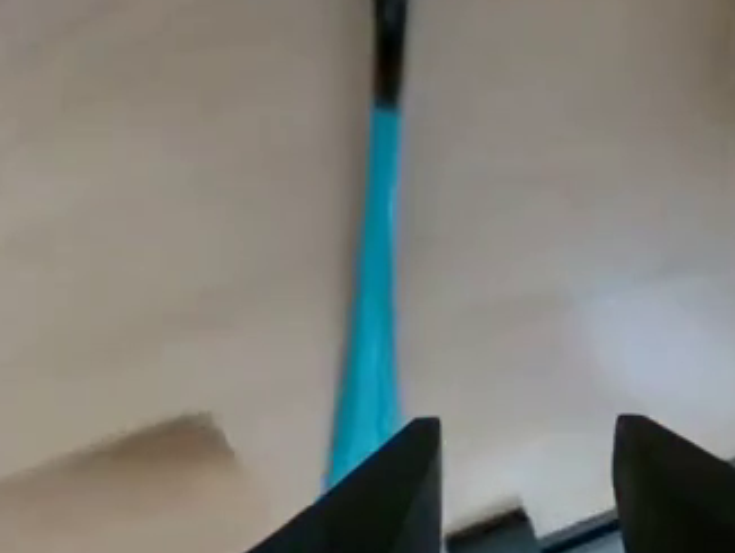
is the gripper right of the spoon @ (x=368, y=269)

Yep

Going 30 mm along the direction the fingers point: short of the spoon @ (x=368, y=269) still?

Yep

